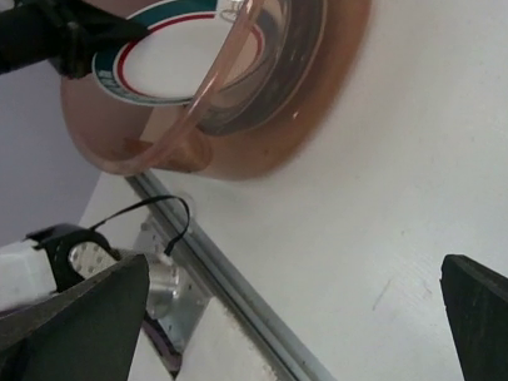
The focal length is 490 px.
the bin at pixel <305, 60> distance along gripper axis:
13.7 inches.
the bin at pixel <305, 60> lateral side:
Right.
